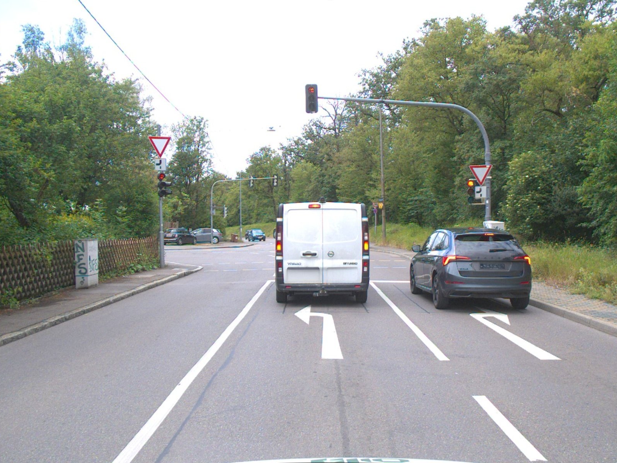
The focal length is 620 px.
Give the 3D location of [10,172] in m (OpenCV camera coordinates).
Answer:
(-5.39, -1.01, 11.43)

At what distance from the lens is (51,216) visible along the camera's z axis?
17.3 meters

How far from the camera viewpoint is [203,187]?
73512mm

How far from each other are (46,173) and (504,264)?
381 inches

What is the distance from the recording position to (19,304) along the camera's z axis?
1204 cm

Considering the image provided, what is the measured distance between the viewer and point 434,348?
7706mm

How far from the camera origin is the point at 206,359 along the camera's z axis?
23.4 feet

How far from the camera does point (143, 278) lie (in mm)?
17823

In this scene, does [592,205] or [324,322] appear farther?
[592,205]

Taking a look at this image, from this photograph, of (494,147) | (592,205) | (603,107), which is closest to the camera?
(603,107)

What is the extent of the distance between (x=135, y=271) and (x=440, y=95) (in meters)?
24.4

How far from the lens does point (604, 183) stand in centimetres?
2046

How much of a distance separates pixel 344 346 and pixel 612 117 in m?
16.9

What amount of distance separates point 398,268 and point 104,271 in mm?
10303

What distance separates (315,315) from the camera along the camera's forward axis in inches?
422

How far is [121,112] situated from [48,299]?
1199 centimetres

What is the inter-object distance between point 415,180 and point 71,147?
36781 mm

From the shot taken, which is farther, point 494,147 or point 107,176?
point 494,147

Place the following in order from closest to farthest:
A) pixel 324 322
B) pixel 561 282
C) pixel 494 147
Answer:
pixel 324 322 < pixel 561 282 < pixel 494 147

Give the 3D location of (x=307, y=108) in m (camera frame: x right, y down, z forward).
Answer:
(-0.05, -4.29, 22.68)

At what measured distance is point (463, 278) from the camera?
10788mm

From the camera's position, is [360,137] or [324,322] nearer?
[324,322]

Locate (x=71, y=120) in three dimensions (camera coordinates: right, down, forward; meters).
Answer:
(-5.31, -2.38, 14.16)
